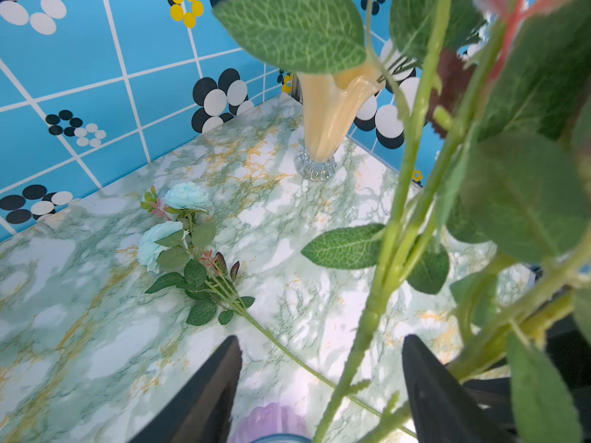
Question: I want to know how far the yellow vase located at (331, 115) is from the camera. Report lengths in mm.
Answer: 382mm

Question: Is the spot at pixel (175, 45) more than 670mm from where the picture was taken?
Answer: no

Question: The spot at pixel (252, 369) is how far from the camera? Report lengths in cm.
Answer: 36cm

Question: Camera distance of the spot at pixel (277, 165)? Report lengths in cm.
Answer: 55cm

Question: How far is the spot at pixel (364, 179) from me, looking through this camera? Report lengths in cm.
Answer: 56cm

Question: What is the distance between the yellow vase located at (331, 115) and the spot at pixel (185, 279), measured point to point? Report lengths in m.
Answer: 0.32m

